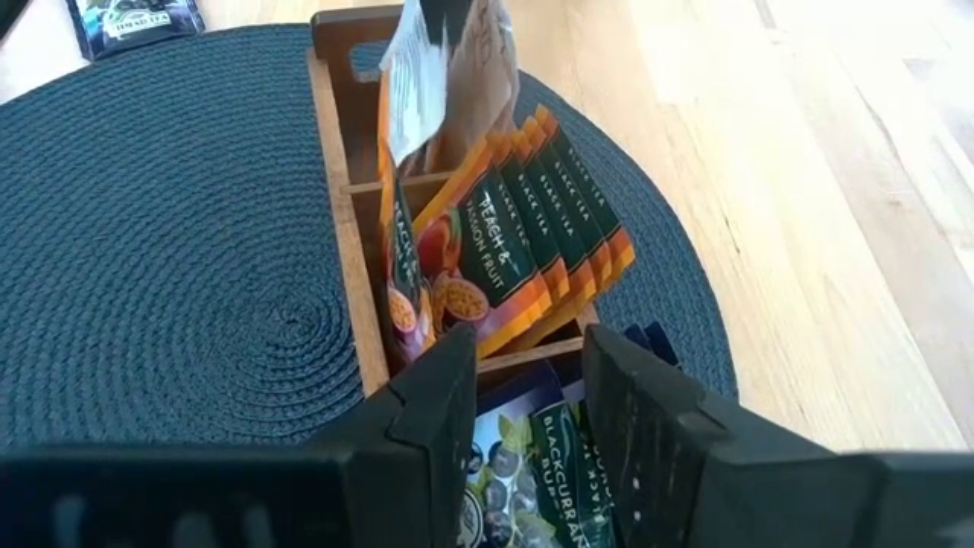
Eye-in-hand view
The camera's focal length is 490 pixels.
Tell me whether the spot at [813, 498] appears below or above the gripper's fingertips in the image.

below

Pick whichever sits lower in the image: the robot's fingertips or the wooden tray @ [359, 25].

the robot's fingertips

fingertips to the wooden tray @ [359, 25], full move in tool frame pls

0.064m to the left, 0.081m up, 0.131m forward

